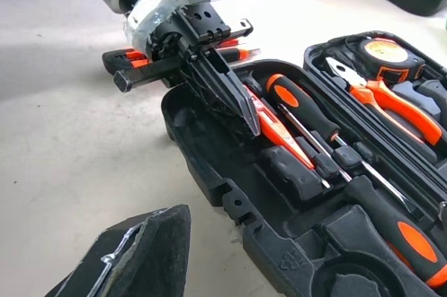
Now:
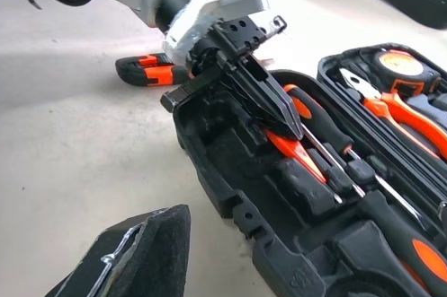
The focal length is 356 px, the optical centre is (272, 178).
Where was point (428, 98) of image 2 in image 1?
[413, 84]
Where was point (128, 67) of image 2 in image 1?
[114, 60]
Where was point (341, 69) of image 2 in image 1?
[327, 58]
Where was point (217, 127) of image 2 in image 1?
[205, 118]
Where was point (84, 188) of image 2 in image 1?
[76, 181]
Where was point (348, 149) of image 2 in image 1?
[335, 136]
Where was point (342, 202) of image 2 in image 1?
[329, 187]
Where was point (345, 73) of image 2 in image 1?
[331, 61]
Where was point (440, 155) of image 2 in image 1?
[424, 140]
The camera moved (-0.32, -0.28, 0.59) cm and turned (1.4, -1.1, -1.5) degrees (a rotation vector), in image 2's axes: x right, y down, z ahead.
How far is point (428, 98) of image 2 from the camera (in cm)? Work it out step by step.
In image 1: (413, 84)
Lens distortion: small
Without the rotation = (413, 84) rotated by (-1.4, 1.1, 1.5) degrees = (422, 96)
Parallax in x = 422 - 428 = -6 px, too small to triangulate
Estimated depth: about 35.6 cm
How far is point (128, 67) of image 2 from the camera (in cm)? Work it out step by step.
In image 1: (114, 60)
Lens distortion: small
Without the rotation = (114, 60) rotated by (-1.4, 1.1, 1.5) degrees = (126, 67)
Parallax in x = 126 - 128 = -2 px, too small to triangulate
Estimated depth: about 30.8 cm
